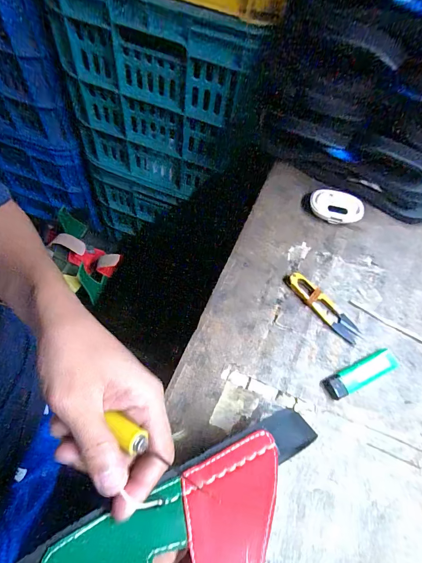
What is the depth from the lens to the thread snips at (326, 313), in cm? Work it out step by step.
Opposite edges: (287, 274), (356, 342)
True size parallel to the image plane ~ 10.7 cm
Size in the image = sqrt((356 - 287)**2 + (342 - 274)**2) = 97 px
Focal length ~ 320 px
Depth = focal length * true size / size in the image = 320 * 10.7 / 97 = 35.3 cm
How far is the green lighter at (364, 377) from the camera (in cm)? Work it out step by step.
Opposite edges: (326, 391), (393, 356)
True size parallel to the image plane ~ 7.9 cm
Size in the image = sqrt((393 - 326)**2 + (391 - 356)**2) = 76 px
Depth = focal length * true size / size in the image = 320 * 7.9 / 76 = 33.3 cm
